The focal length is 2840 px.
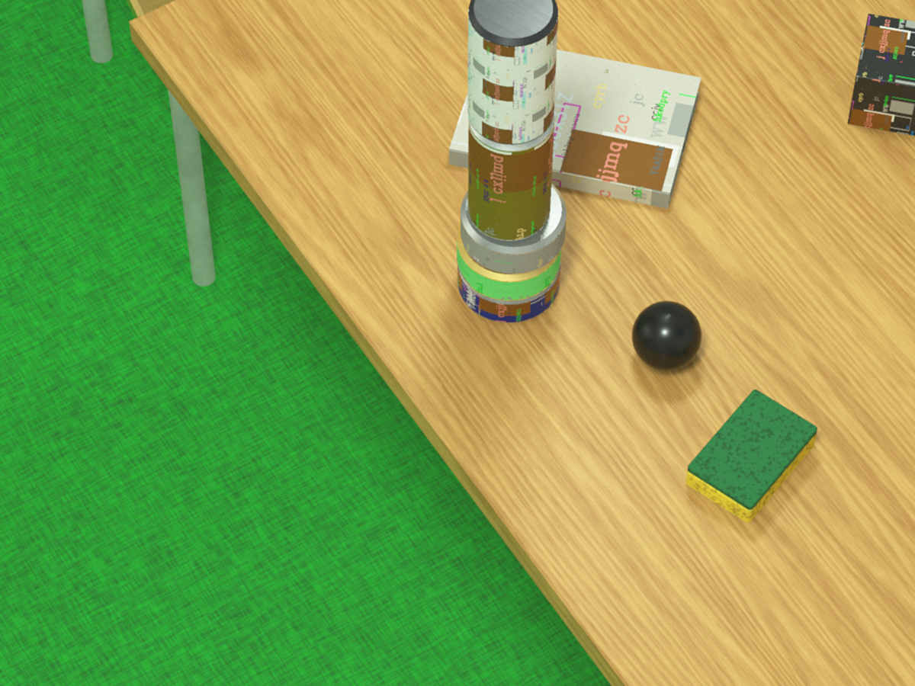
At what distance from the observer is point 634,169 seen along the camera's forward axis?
7.906ft

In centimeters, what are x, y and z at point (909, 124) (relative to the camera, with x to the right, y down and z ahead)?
(38.9, -18.8, 244.6)

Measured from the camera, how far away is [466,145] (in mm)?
2424

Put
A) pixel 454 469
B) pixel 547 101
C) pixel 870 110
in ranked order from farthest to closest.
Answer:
1. pixel 870 110
2. pixel 454 469
3. pixel 547 101

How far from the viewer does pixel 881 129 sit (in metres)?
2.459

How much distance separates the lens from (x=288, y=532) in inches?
126.70

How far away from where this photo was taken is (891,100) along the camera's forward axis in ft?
7.960

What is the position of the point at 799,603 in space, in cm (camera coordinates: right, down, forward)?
(26.4, 20.1, 219.3)

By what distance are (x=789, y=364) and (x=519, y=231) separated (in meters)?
0.257

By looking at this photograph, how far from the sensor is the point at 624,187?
7.884 ft

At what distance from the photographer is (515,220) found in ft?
7.331

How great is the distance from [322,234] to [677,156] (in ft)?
1.012

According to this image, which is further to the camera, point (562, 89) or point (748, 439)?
point (562, 89)

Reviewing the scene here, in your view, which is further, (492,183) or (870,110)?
(870,110)

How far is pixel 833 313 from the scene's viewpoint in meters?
2.350

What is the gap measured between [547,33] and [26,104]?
162.6 centimetres

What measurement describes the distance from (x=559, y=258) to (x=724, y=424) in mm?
194
